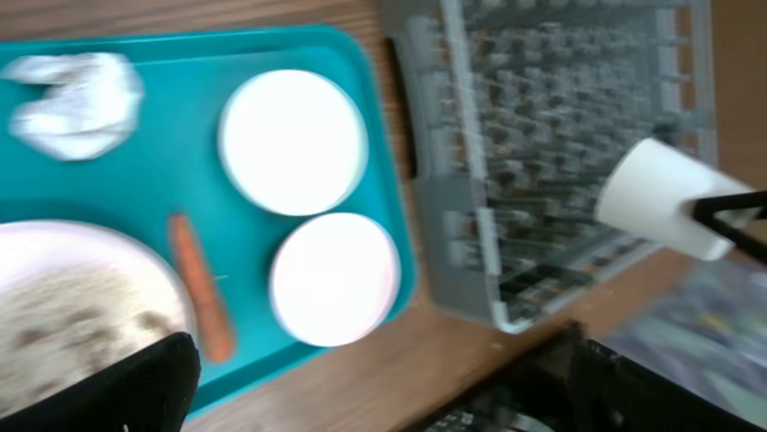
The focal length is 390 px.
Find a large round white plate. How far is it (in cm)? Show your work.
Location: (291, 133)
Opposite edges: (219, 142), (366, 142)
Size in pixels = 366 - 219 = 147 px
Real size ~ 12.4 cm
Distance = focal length * real size / size in pixels = 390 * 12.4 / 147 = 32.9 cm
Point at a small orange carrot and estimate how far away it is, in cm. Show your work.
Location: (189, 258)
Opposite edges: (177, 214), (225, 360)
Size in pixels = sqrt((225 - 177)**2 + (360 - 214)**2) = 154 px
Real size ~ 12.6 cm
Distance = focal length * real size / size in pixels = 390 * 12.6 / 154 = 31.9 cm
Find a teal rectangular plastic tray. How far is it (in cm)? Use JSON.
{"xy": [158, 175], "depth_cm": 31.3}
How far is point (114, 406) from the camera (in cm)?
6.7
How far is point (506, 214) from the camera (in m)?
0.502
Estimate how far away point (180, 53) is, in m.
0.314
